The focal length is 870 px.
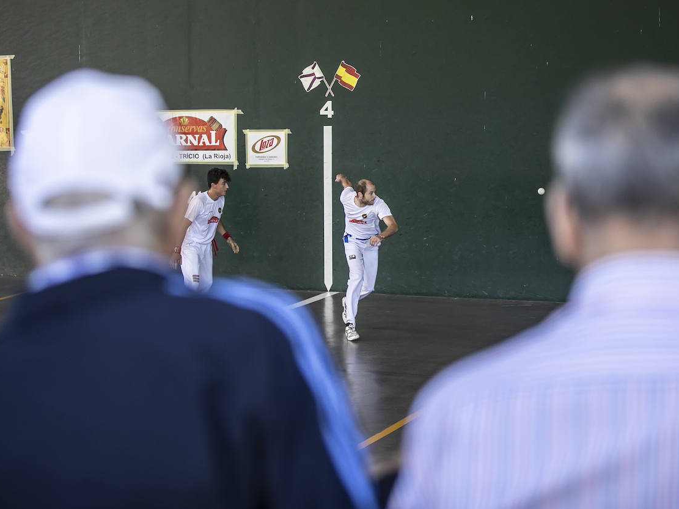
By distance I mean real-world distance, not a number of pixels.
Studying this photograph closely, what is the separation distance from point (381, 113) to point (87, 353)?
1088 cm

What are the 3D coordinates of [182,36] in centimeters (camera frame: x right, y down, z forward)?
(-228, -315, 1271)

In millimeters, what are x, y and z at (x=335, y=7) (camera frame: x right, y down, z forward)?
(-49, -3358, 11834)

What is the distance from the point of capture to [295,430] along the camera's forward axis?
1106 millimetres

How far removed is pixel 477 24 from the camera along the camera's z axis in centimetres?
1118

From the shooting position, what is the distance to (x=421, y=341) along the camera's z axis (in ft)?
29.6

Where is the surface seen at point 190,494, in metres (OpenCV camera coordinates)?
(-0.18, 0.29, 1.05)

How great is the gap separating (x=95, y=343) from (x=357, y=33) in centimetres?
1111

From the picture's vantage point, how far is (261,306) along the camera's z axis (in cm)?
115

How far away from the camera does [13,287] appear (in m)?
12.9

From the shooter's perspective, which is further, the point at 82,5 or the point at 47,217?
the point at 82,5

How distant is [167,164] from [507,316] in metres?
9.35

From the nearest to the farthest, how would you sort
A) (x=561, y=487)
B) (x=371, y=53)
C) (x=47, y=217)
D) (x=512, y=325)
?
(x=561, y=487) < (x=47, y=217) < (x=512, y=325) < (x=371, y=53)

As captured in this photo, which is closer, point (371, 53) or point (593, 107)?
point (593, 107)

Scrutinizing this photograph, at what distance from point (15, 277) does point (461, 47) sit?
7.78m

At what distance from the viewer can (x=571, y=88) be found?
10.8 metres

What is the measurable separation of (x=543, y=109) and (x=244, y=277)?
4894 millimetres

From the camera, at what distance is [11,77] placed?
13.8 m

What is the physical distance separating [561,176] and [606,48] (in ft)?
33.7

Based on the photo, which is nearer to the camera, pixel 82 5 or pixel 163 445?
pixel 163 445

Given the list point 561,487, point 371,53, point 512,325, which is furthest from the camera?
point 371,53

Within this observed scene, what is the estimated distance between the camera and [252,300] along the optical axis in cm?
117

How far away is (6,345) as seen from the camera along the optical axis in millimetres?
1101
